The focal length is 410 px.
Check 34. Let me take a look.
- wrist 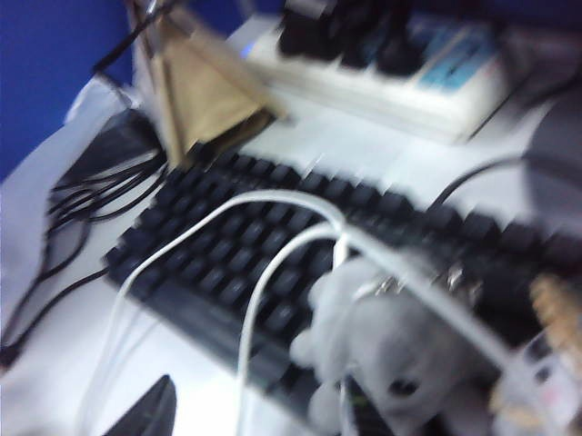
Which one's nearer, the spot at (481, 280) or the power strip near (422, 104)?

Of the spot at (481, 280) and the power strip near (422, 104), the lower depth value goes to the spot at (481, 280).

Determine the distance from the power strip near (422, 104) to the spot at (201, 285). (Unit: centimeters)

Taking depth into account, the power strip near (422, 104) and the spot at (201, 285) are 20.2 cm apart.

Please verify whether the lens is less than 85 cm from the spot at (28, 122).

yep

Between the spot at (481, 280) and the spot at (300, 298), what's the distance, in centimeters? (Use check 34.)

The distance separating the spot at (481, 280) and the spot at (300, 298) is roughly 9.0 cm.

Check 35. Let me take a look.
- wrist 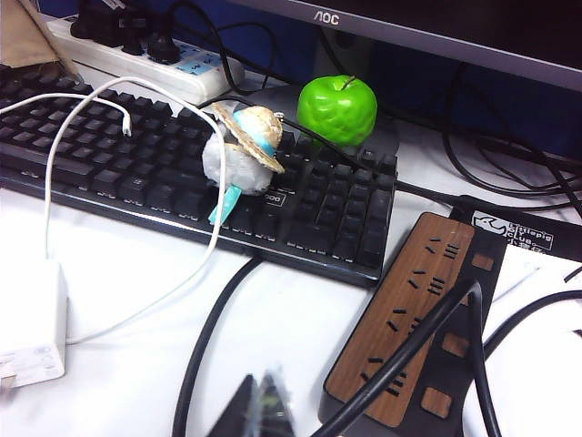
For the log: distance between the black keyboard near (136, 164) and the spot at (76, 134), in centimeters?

The distance separating the black keyboard near (136, 164) and the spot at (76, 134) is roughly 6.8 cm.

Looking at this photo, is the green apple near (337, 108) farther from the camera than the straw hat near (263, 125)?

yep

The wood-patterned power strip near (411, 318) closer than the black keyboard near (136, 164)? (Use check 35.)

yep

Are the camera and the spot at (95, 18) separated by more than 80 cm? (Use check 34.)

nope

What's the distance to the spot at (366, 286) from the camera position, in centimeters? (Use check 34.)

The spot at (366, 286) sits 14.6 cm from the camera.

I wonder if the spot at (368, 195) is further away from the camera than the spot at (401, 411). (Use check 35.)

yep

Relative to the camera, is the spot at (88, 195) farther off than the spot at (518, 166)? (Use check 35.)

nope

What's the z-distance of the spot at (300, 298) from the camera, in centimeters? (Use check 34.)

The spot at (300, 298) sits 22.4 cm from the camera.

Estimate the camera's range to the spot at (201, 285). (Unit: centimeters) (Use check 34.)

From where the picture was taken, the spot at (201, 285) is about 25.5 cm away.

